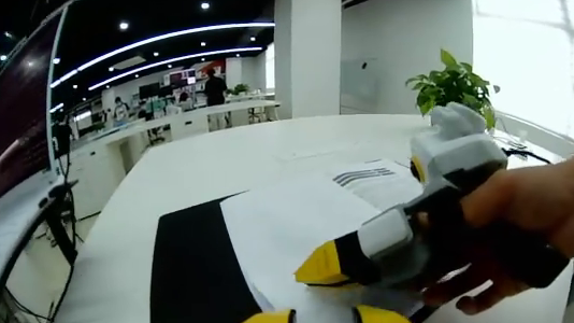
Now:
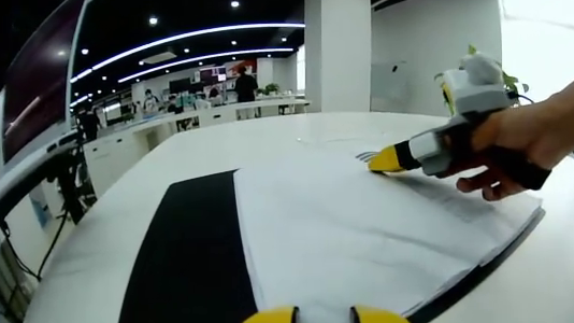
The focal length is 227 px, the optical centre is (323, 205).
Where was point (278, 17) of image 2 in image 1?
[248, 17]
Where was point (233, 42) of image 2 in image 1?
[203, 43]
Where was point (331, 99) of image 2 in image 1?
[302, 100]
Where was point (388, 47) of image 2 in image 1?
[358, 44]
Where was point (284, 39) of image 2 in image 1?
[253, 38]
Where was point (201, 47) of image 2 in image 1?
[170, 50]
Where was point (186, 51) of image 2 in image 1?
[155, 54]
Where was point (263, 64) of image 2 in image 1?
[232, 63]
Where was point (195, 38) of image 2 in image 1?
[164, 41]
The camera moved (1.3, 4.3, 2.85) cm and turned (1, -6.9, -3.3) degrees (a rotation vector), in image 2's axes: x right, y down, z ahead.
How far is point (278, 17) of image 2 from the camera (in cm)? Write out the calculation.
Match in image 1: (248, 17)
Lens distortion: too large to triangulate
Depth ≈ 369.0 cm
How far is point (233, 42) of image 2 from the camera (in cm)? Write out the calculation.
Match in image 1: (203, 43)
Lens distortion: too large to triangulate
Depth ≈ 484.6 cm
